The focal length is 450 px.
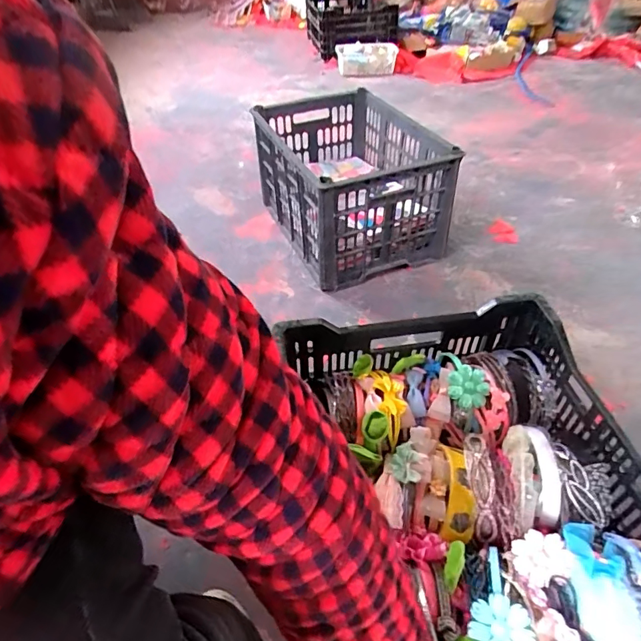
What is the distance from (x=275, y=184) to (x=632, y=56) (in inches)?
76.06

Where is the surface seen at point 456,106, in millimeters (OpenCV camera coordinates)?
(554, -873, 1852)

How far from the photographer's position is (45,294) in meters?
0.118

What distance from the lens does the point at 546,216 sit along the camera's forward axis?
1252 mm

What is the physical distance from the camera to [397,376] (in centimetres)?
66.7

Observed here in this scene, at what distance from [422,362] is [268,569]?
470mm

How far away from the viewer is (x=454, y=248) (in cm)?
116.9

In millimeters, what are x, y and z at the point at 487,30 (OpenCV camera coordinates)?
(863, -1498, 2344)

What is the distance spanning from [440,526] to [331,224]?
25.74 inches

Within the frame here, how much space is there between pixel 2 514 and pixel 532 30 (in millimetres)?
2736

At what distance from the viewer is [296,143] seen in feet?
4.558

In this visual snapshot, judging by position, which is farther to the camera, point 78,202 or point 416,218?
point 416,218

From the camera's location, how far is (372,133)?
1.359 meters

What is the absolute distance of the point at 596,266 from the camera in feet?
3.604

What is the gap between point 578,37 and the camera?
2149 millimetres

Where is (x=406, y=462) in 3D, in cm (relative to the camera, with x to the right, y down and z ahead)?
(10.7, 17.5, 56.0)

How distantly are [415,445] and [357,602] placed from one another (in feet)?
1.018

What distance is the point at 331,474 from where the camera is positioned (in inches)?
10.67

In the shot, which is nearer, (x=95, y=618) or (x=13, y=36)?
(x=13, y=36)

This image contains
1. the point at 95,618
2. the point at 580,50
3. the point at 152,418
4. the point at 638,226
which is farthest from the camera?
the point at 580,50

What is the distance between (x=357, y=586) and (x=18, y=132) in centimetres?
29.1

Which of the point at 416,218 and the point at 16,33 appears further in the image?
the point at 416,218

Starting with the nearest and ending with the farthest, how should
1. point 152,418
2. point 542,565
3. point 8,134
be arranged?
point 8,134
point 152,418
point 542,565
